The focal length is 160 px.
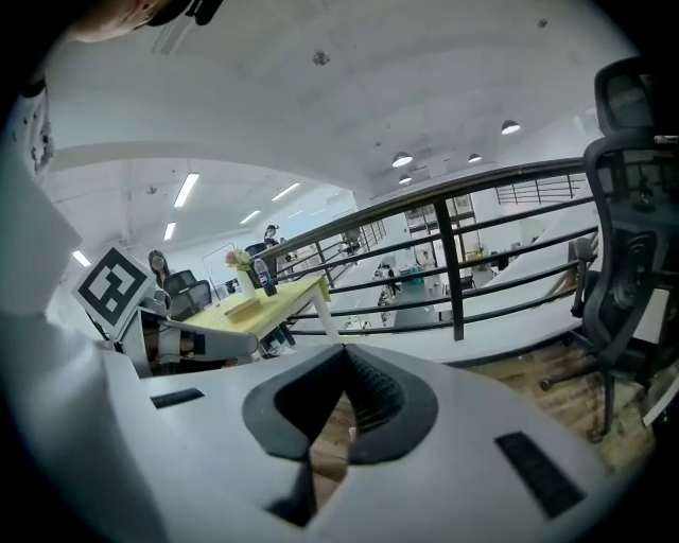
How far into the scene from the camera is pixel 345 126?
2.940m

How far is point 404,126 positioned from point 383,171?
6.979 ft

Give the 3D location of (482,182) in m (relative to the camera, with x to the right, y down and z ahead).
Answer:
(0.623, -0.375, 0.526)

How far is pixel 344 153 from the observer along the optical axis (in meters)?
3.707

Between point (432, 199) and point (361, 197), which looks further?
point (361, 197)

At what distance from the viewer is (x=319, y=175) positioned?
3006mm

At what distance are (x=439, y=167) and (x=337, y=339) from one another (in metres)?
6.713

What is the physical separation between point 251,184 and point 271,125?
2.887 metres

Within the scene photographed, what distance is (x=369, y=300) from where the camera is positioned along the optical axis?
3757 mm

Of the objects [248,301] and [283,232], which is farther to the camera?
[283,232]

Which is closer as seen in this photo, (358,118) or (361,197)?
(358,118)

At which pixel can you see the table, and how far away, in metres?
(256,311), 0.624 metres

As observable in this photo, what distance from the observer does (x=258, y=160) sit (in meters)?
1.690

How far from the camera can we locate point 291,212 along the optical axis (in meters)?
5.645

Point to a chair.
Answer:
(628, 211)

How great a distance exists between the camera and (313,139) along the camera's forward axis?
2550 mm

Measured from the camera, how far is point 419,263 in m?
6.406

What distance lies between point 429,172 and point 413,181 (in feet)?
2.406

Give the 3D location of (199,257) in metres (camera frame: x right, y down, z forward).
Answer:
(-4.430, -0.305, 4.020)
